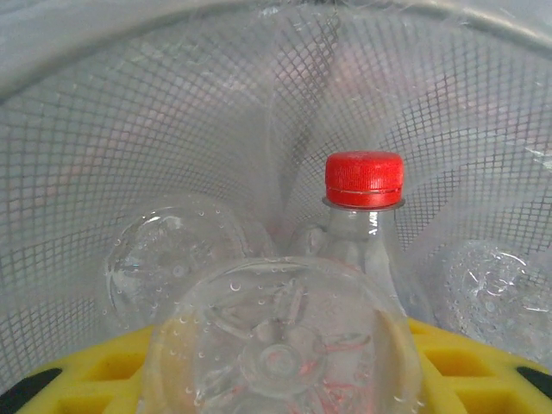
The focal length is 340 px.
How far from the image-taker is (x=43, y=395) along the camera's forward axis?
0.056 m

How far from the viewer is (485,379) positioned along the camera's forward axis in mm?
59

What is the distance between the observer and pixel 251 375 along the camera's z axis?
4.9 centimetres

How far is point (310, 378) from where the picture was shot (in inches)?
1.88

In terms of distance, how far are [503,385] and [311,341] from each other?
0.035 m

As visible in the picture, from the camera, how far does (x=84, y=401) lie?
0.188ft

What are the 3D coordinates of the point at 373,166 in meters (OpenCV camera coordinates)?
(0.024, -0.010, 0.086)

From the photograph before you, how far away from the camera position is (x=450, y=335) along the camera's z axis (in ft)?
0.246

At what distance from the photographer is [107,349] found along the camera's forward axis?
7.1 centimetres

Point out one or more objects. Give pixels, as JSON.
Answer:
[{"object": "red-capped bottle", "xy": [363, 216]}]

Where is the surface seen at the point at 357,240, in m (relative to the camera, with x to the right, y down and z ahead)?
(0.021, 0.009, 0.091)

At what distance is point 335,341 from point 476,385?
28 millimetres

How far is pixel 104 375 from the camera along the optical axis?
6.9 centimetres
